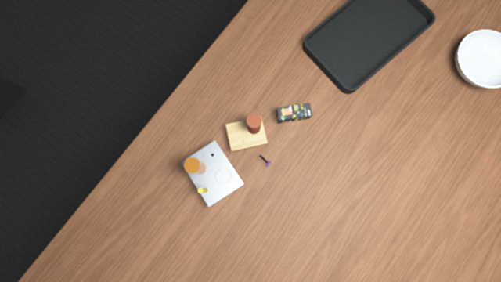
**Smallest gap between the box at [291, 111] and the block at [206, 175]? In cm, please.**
11.9cm

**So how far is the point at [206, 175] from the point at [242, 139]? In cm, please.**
9.4cm

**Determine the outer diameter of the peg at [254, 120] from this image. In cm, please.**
2.5cm

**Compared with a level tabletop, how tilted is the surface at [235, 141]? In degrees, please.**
0 deg

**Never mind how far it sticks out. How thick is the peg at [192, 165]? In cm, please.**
2.6cm

